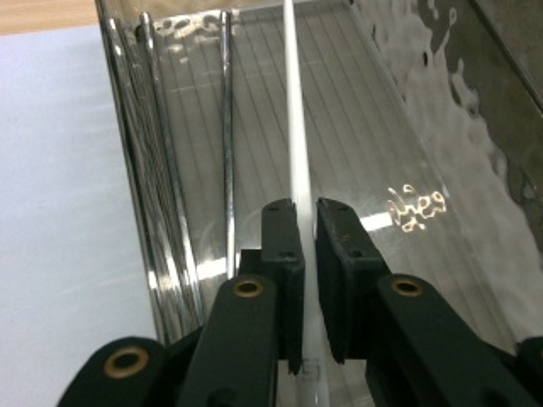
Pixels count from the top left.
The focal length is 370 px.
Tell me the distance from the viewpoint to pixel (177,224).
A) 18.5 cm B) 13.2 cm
A

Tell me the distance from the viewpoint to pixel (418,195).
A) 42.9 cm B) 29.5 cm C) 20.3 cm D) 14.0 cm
C

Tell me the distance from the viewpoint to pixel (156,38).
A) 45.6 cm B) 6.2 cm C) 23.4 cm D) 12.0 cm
C

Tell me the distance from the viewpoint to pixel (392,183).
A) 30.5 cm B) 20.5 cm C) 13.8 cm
B

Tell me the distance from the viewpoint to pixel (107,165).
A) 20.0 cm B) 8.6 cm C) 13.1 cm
A

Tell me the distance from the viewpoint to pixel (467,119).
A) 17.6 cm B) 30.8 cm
A

